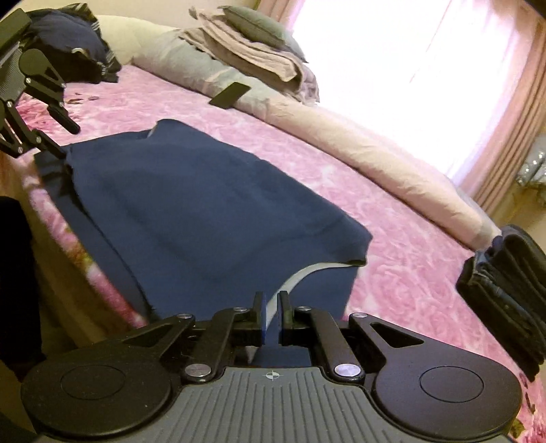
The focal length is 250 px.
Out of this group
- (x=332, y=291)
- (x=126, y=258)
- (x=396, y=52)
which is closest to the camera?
(x=126, y=258)

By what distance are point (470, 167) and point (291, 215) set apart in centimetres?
182.8

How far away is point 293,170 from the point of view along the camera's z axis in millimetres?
526

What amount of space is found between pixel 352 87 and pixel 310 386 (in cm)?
188.3

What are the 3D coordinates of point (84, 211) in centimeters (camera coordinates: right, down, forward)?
(-19.7, -2.4, 21.7)

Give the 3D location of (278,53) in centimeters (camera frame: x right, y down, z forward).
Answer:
(4.2, -73.6, 83.3)

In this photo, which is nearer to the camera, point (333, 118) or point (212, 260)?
point (212, 260)

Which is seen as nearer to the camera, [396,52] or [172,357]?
[172,357]

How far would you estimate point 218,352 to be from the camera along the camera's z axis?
6.3 cm

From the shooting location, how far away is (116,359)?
5.3cm

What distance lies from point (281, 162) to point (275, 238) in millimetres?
302

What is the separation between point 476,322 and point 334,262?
35.1cm

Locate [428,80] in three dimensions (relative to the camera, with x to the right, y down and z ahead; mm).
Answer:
(1081, -1038, 1210)

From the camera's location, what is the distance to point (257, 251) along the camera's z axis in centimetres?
25.9

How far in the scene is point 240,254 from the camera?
0.808 feet

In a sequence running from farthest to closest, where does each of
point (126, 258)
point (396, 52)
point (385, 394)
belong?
point (396, 52), point (126, 258), point (385, 394)

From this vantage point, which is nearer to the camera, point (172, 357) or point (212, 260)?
point (172, 357)

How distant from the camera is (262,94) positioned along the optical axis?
0.791 metres

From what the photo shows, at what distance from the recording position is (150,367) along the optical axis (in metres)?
0.053

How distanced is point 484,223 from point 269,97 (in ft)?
2.857

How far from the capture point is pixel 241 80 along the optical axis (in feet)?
2.710

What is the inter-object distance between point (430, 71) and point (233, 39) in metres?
1.307

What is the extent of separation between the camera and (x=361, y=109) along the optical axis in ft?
5.055
